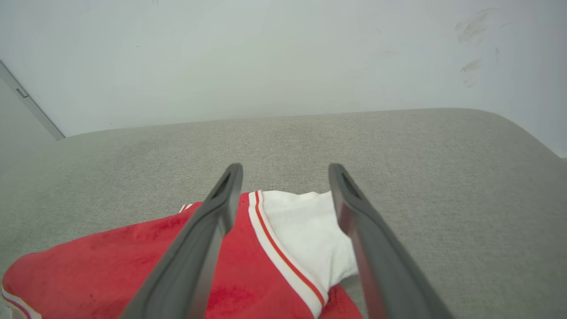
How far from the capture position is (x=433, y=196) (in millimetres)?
247

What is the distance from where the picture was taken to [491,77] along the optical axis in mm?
516

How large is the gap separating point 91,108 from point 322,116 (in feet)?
2.640

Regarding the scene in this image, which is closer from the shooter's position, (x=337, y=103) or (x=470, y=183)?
(x=470, y=183)

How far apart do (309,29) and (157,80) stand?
45.8cm

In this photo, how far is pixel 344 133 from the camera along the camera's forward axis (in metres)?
0.369

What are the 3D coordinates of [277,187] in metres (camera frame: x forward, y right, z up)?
(0.285, -0.007, -0.041)

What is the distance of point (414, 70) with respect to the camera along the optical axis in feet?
1.754

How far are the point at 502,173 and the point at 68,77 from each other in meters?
1.087

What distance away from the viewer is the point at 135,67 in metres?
0.618

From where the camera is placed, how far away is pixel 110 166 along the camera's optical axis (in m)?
0.384

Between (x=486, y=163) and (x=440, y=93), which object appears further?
(x=440, y=93)

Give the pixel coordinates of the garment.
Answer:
(133, 257)

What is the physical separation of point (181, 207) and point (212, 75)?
17.66 inches

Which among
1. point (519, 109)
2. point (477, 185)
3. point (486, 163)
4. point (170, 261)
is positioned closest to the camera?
point (170, 261)

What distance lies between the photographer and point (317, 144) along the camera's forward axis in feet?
1.147

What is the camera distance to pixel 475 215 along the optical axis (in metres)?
0.221

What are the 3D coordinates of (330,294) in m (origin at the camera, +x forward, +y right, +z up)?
(0.181, 0.041, -0.118)
